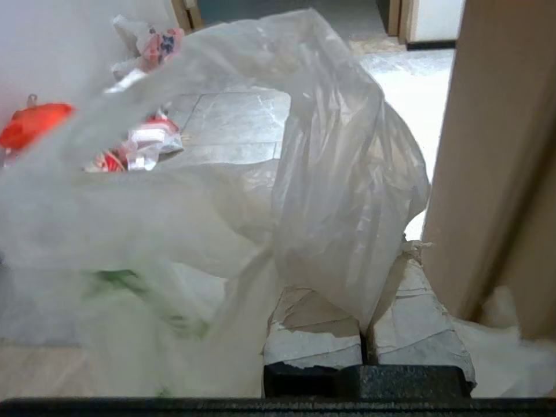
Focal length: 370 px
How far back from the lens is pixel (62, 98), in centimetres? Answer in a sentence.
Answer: In camera coordinates, pixel (62, 98) has a depth of 146.5 cm.
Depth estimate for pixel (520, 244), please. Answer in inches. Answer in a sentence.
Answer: Pixel (520, 244) appears at a camera distance of 9.6 in.
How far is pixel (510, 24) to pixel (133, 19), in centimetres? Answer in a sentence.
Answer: Pixel (510, 24) and pixel (133, 19) are 208.4 cm apart.
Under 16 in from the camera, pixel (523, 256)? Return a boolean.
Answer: True
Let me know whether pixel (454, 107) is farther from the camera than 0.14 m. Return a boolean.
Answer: True
